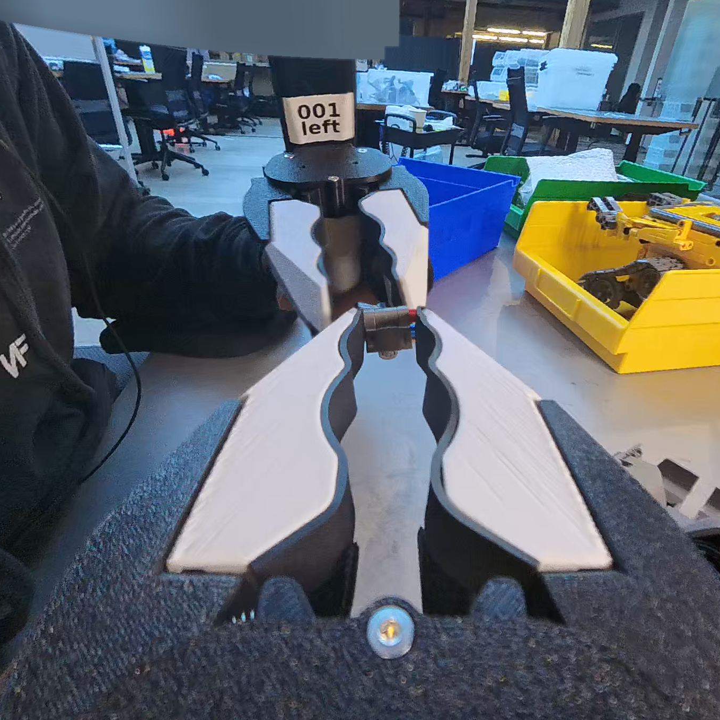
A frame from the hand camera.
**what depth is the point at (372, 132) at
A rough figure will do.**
278 cm.

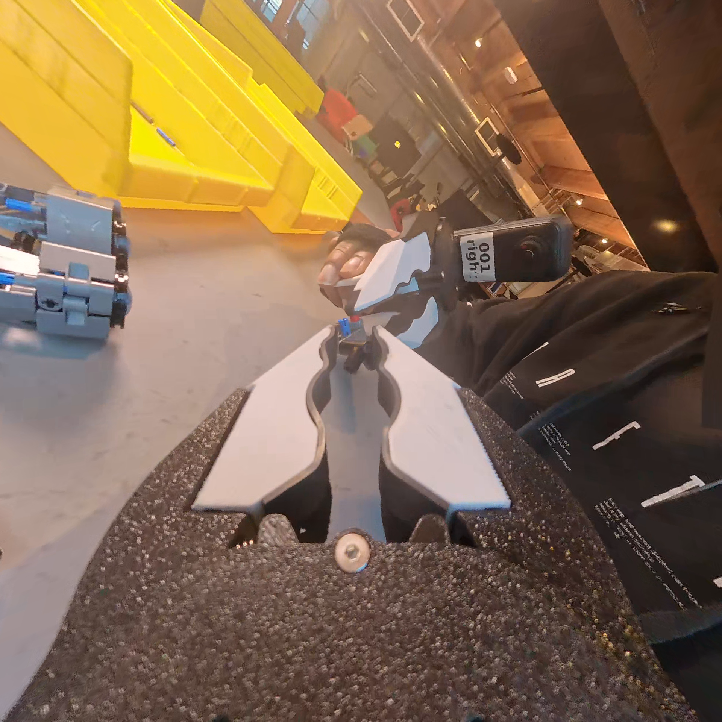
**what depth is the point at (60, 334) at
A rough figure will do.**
15 cm.

